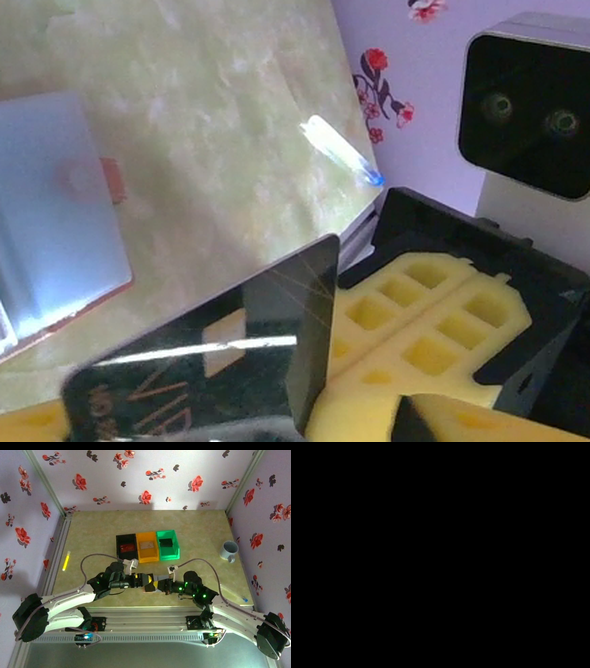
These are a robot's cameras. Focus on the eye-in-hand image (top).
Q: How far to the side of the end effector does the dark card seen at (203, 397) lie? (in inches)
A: left: 0.3 inches
